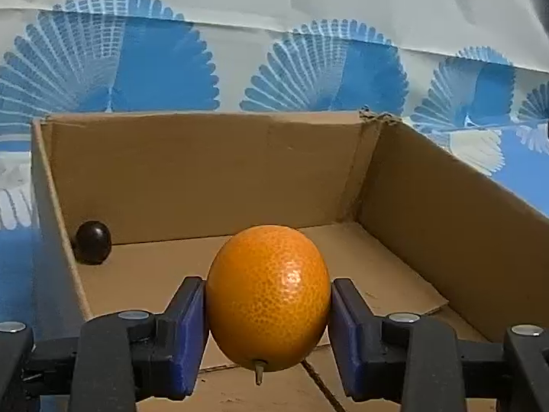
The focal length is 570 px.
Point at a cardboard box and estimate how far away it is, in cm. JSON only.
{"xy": [403, 221], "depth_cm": 45.2}
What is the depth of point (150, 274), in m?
0.385
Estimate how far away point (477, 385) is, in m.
0.092
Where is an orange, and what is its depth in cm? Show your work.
Pixel: (268, 279)
Edges: (240, 232), (295, 363)
Size in pixels = √((295 − 240)² + (363 − 232)²) = 142 px
Actual size ≈ 3.6 cm
Depth = focal length × actual size ÷ size in pixels = 570 × 3.6 ÷ 142 = 14.5 cm
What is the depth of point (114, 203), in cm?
39.1
